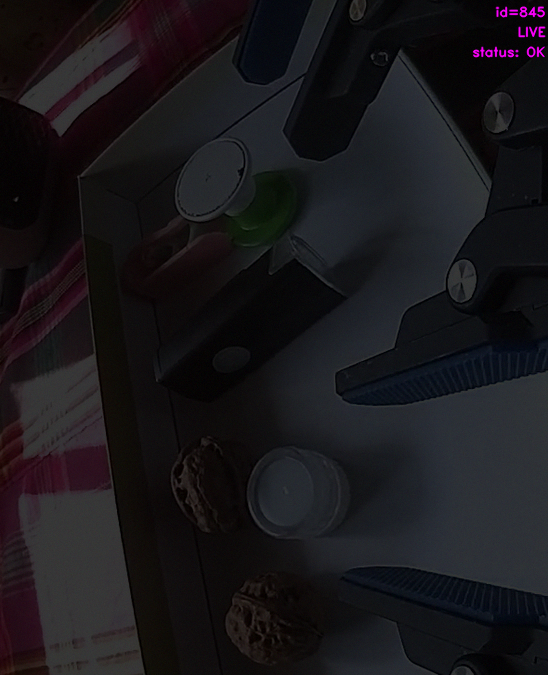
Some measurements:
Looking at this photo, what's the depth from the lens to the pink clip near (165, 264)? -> Roughly 22.2 cm from the viewpoint.
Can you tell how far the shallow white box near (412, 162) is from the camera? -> Around 18.9 cm.
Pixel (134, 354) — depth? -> Roughly 22.0 cm.
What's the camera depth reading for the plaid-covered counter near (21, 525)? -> Close to 27.4 cm.
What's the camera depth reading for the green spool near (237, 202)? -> 20.1 cm or so.
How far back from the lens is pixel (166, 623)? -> The depth is 16.9 cm.
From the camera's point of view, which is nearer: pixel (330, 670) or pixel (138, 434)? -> Looks like pixel (330, 670).
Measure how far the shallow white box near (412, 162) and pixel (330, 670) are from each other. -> Roughly 16.8 cm.
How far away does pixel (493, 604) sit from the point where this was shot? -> The camera is 7.6 cm from pixel (493, 604).
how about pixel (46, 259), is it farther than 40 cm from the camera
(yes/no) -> no
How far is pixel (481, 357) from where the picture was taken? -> Estimated at 8.3 cm.
